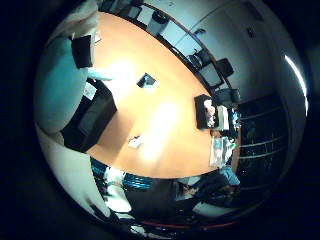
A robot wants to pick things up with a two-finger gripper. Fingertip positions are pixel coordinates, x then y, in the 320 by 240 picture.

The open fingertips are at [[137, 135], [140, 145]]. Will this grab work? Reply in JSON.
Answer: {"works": true}

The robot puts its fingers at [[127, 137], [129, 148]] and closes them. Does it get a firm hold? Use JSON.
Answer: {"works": false, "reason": "slips"}

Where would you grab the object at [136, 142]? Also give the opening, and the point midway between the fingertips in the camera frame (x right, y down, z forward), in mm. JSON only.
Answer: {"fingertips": [[134, 135], [139, 146]], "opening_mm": 81, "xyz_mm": [-215, 257, 436]}

